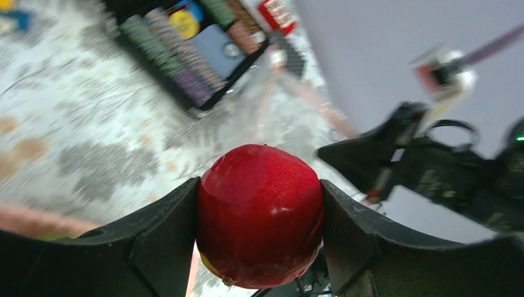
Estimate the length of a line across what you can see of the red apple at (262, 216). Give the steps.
Real span ≈ 5.8 cm
Opposite edges: (197, 215), (323, 218)
Span in the image = √((323 − 197)² + (218 − 215)²) = 126 px
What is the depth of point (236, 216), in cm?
10.7
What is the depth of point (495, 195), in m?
0.218
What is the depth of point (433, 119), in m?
0.234
